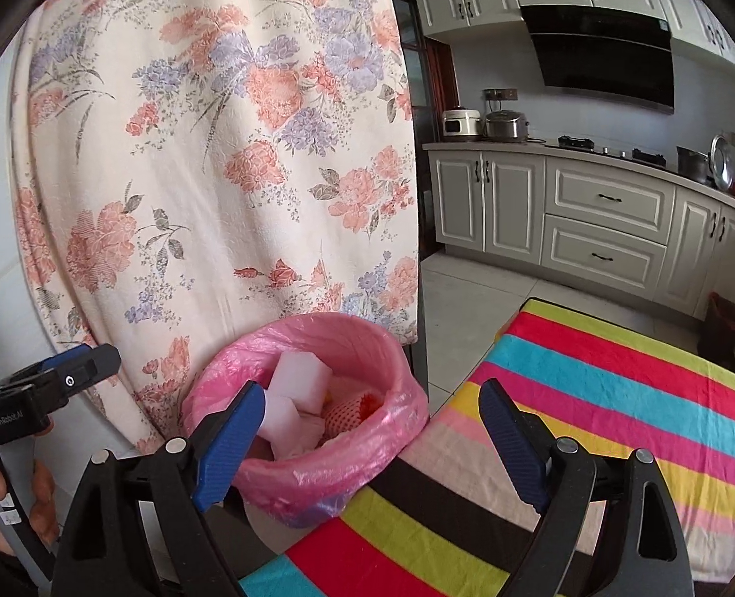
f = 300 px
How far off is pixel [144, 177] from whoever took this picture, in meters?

0.264 m

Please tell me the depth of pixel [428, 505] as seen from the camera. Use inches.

8.8 in

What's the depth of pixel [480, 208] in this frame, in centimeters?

167.5 cm

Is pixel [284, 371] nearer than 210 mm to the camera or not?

No

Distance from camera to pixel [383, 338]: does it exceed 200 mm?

Yes

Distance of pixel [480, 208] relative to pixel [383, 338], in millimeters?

1616 mm

